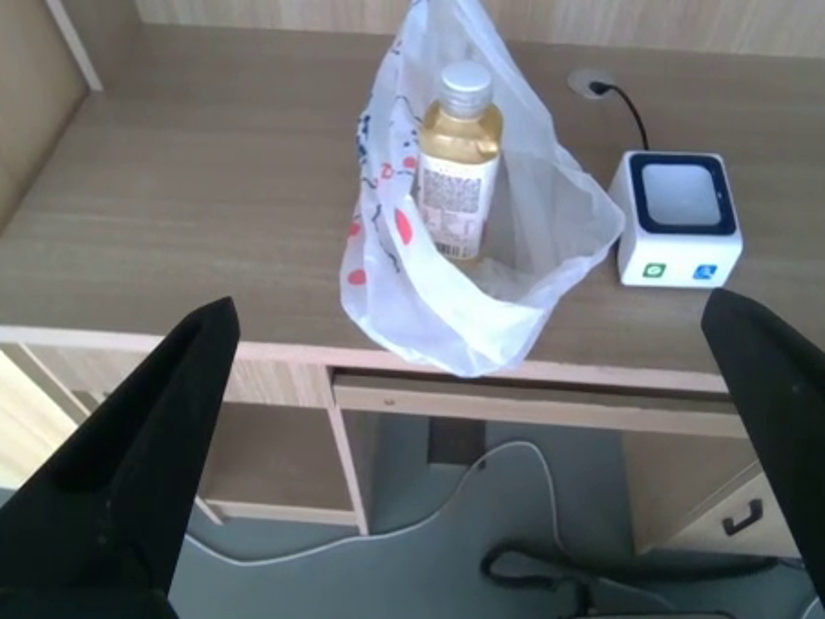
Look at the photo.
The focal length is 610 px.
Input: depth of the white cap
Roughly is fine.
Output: It's about 16 inches away.
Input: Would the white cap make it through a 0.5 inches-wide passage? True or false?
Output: False.
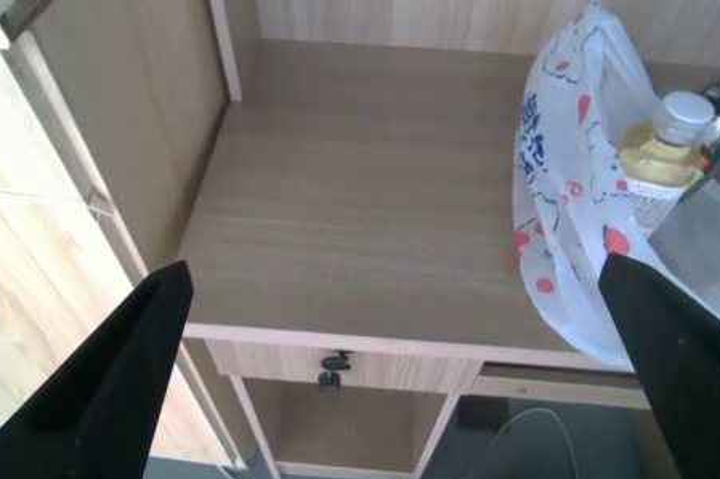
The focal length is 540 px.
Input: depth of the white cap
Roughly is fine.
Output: It's about 15 inches away.
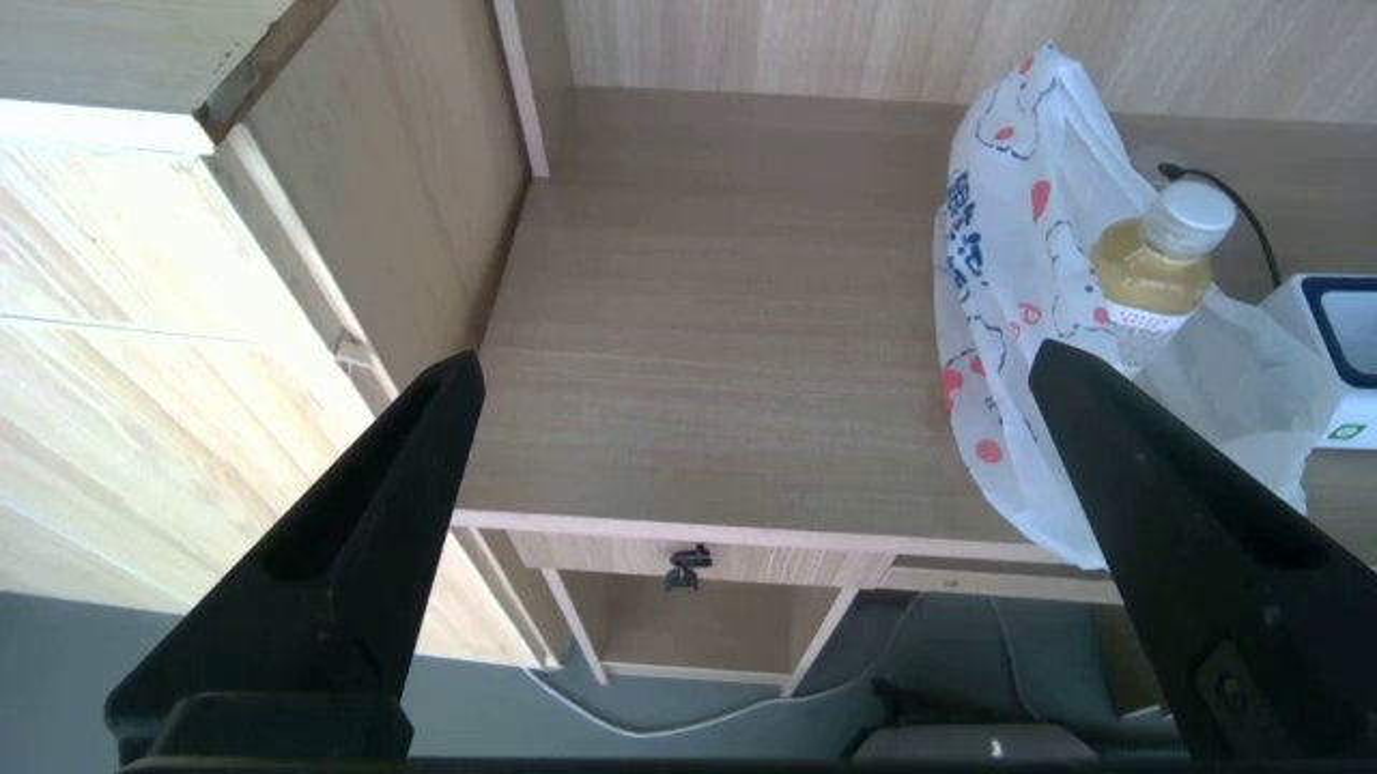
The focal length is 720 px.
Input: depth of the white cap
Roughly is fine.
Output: It's about 14 inches away.
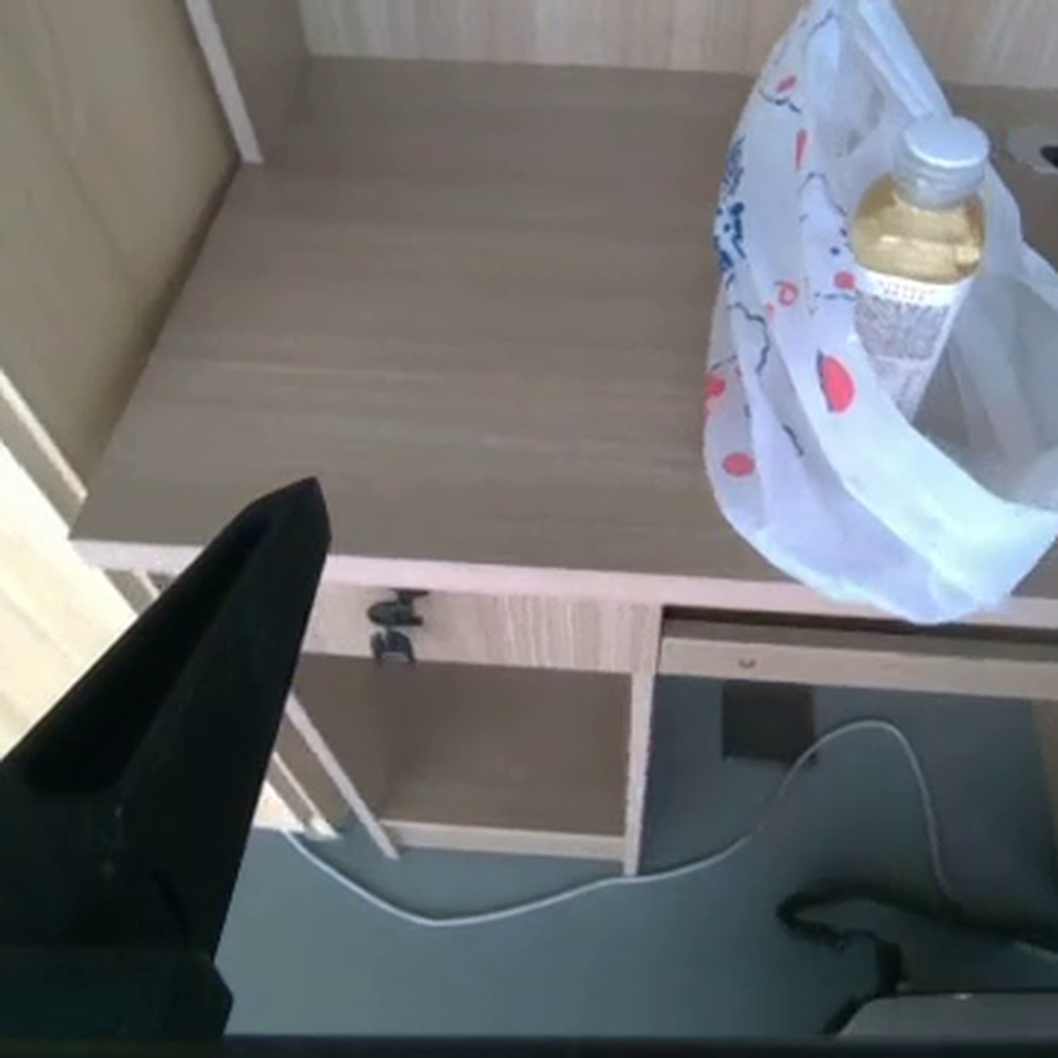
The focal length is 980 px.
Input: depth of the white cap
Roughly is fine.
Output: It's about 16 inches away.
